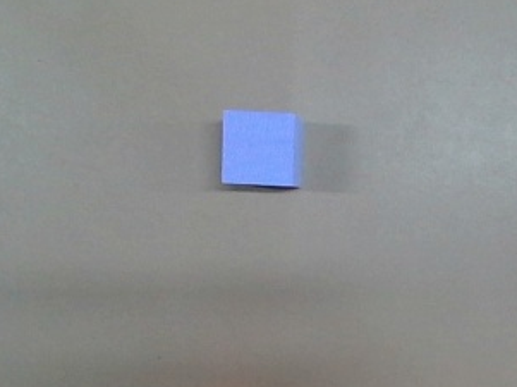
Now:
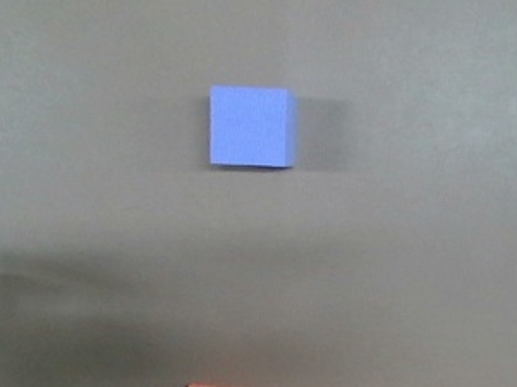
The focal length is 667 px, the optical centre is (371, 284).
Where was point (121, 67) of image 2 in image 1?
[137, 93]
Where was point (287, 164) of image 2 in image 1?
[294, 184]
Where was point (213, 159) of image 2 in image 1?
[224, 179]
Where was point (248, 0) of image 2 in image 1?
[258, 31]
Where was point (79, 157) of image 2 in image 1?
[96, 177]
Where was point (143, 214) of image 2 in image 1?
[155, 232]
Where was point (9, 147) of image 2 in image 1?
[29, 167]
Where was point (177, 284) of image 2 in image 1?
[187, 299]
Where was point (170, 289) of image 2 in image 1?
[180, 304]
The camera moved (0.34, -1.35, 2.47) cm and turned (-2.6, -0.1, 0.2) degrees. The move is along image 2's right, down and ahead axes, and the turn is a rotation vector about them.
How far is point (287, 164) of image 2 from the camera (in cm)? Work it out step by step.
Same point in image 1: (294, 184)
Lens distortion: small
With the camera's turn undone = (294, 184) rotated by (2.6, 0.1, -0.2) degrees = (294, 153)
Shift in y = 153 - 164 = -11 px
Pixels from centre = 153 - 284 = -131 px
Depth = (focal length × move down - pixels from centre × move ahead) / shift = (667 × (-1.35) - (-131) × 2.47) / (-11) = (-900.45 - (-323.57)) / (-11) = -576.88 / (-11) = 52.4 cm
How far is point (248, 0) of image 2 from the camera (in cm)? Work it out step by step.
Same point in image 1: (258, 31)
Lens distortion: small
With the camera's turn undone = (258, 31) rotated by (2.6, 0.1, -0.2) degrees = (256, -4)
Shift in x = 256 - 248 = 8 px, too small to triangulate
Depth ≈ 55.3 cm
